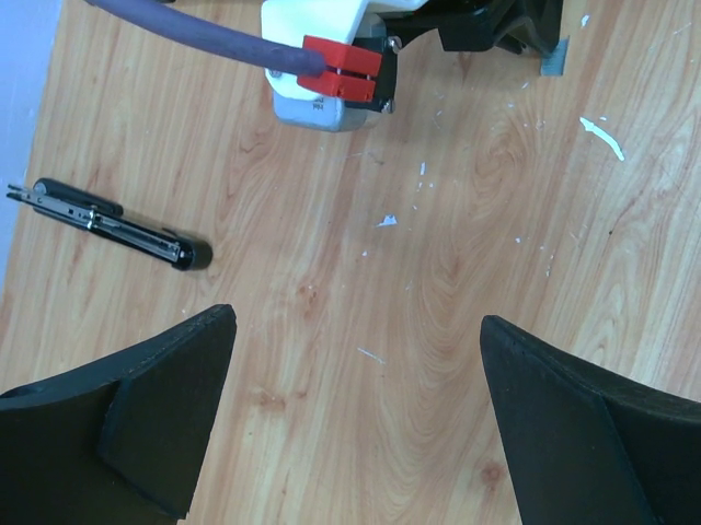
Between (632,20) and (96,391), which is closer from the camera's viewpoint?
(96,391)

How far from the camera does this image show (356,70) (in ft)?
0.41

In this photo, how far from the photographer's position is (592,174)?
0.24 meters

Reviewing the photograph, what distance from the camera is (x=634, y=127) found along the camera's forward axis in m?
0.23

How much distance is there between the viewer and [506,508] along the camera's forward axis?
9.93 inches

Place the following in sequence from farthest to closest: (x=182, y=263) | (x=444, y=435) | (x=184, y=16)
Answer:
1. (x=182, y=263)
2. (x=444, y=435)
3. (x=184, y=16)

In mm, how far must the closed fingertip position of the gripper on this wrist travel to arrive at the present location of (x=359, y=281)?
155

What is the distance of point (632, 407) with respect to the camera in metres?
0.07

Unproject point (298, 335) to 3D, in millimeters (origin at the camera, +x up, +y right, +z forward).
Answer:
(-52, -45, 325)

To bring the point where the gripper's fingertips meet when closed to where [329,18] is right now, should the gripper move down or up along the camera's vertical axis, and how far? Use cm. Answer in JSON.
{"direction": "up", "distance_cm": 9.9}

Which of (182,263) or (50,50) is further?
(50,50)

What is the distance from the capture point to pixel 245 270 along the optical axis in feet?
1.16

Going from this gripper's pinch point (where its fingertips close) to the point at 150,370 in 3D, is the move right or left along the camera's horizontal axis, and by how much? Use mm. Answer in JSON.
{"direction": "left", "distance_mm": 44}

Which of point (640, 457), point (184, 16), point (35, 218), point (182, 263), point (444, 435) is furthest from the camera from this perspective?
point (35, 218)

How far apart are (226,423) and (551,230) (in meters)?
0.29

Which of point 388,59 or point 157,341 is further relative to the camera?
point 388,59

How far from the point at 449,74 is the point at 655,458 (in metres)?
0.27

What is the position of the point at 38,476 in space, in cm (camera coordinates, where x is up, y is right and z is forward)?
(-3.1, -4.7, 6.2)

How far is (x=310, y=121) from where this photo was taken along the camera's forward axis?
0.16m

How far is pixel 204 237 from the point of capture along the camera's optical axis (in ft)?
1.23

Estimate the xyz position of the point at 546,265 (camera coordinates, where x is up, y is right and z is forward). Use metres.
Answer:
(0.001, 0.111, 0.250)

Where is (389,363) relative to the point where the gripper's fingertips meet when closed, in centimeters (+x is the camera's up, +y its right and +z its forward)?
(-4.8, 2.3, 14.2)

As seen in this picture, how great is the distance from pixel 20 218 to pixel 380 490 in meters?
0.52

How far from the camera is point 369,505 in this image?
29.1cm

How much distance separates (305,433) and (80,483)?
26.3 cm

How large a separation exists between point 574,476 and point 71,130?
0.57 meters

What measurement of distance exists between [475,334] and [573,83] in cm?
16.0
